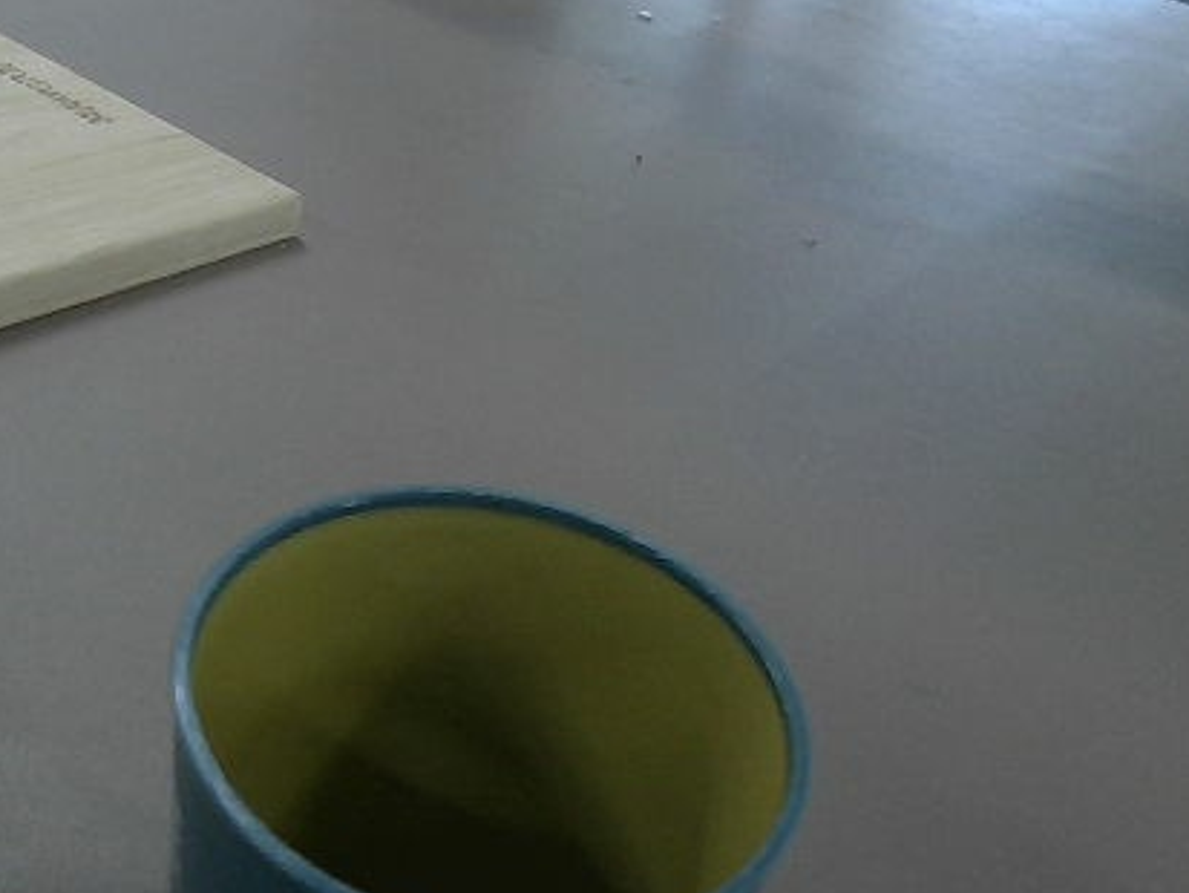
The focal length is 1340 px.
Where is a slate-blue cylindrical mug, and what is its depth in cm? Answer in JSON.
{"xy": [490, 767], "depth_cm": 22.6}
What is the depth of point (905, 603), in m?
0.36
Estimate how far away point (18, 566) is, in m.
0.32
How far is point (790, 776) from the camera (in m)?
0.16
